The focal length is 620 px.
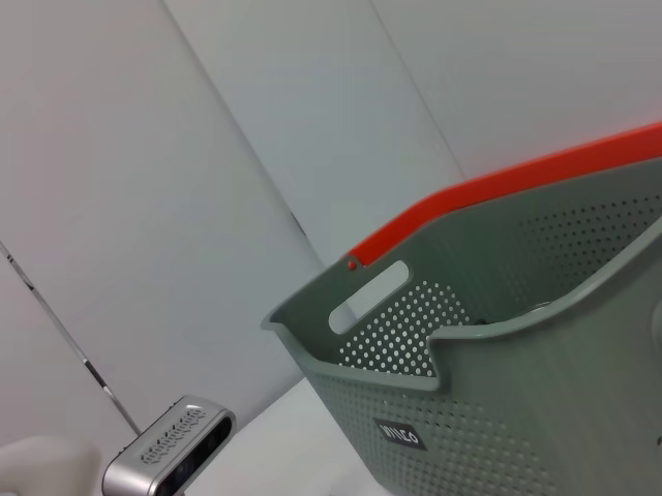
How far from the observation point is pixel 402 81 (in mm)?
688

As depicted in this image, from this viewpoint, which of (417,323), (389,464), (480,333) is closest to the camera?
(480,333)

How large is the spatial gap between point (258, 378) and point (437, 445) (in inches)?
23.73

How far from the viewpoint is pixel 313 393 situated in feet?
2.995

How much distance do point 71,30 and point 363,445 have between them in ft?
2.377

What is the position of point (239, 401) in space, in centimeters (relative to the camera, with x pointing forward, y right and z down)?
(96.8, -15.1, 23.2)

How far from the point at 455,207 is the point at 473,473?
32.9 centimetres

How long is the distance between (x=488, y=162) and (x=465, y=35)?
13.0cm

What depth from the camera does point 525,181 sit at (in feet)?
1.918

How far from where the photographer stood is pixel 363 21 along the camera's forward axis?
686 mm

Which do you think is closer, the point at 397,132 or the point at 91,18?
the point at 397,132

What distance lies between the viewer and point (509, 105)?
59.7 centimetres

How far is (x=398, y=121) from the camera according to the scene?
724 mm

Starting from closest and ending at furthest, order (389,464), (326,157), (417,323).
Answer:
1. (389,464)
2. (417,323)
3. (326,157)

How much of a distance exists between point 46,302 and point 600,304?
0.778 meters

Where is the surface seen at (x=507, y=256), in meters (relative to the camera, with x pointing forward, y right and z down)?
(0.648, 0.175, 0.006)

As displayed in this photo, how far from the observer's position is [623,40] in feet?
1.602

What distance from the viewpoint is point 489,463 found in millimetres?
376

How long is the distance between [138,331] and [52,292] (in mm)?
126

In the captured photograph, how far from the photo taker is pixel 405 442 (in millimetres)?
451

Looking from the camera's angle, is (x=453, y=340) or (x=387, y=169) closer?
(x=453, y=340)

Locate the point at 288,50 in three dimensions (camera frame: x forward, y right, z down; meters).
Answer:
(0.807, -0.063, -0.259)

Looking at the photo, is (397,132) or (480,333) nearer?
(480,333)
